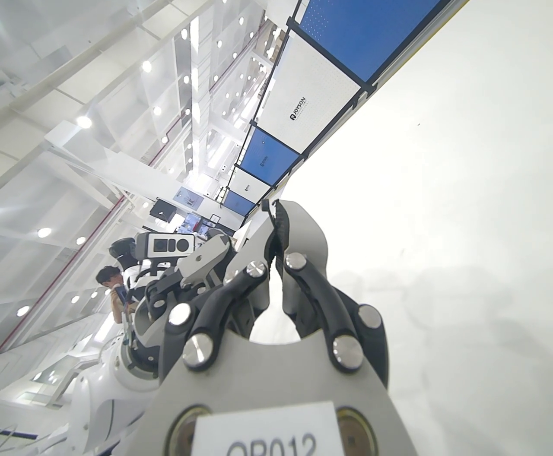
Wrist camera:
Could you estimate how much farther the point at (131, 93) is from the camera than the point at (293, 110)? Answer in m.
2.14
How big is the depth gap between the point at (333, 249) and the point at (476, 200)? Answer in m.
0.14
Estimate the camera's range to the point at (232, 68). Answer in m.
6.14
I want to know how far the point at (144, 128) is from the camera. Answer in m.
5.56
Distance of the point at (210, 102) from camera < 8 meters? Yes or no?
yes
Determine the distance from the point at (131, 93) to the point at (293, 110). Answer in m.
4.84
